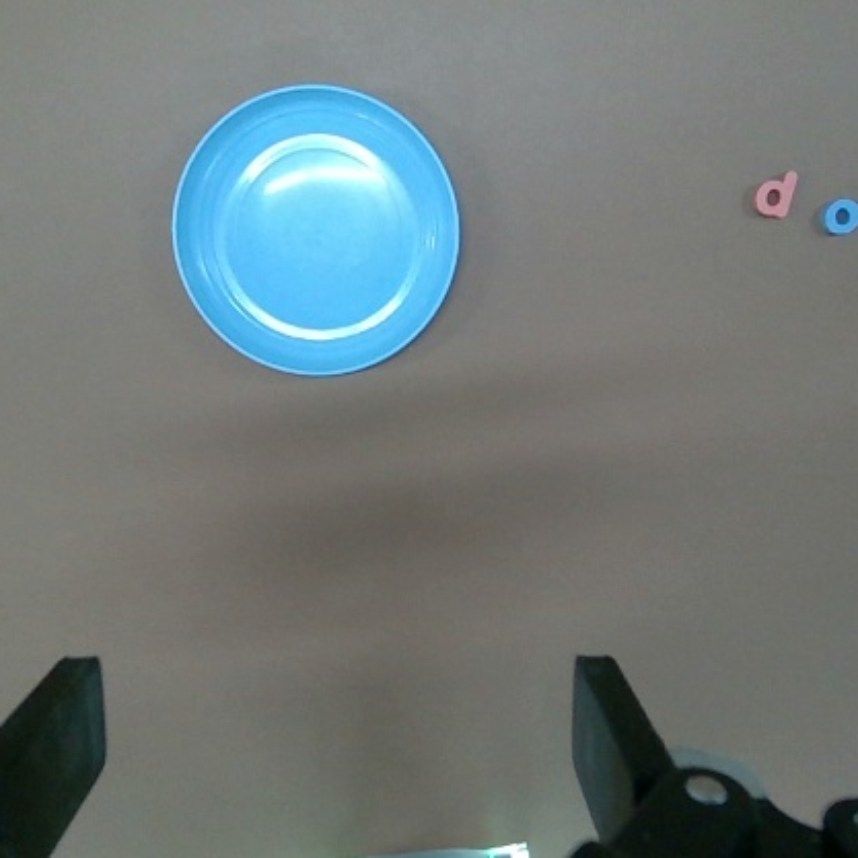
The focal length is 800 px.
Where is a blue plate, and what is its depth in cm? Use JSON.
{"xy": [313, 200], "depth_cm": 56.3}
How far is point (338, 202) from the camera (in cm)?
56.3
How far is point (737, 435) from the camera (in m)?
0.60
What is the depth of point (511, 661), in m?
0.63
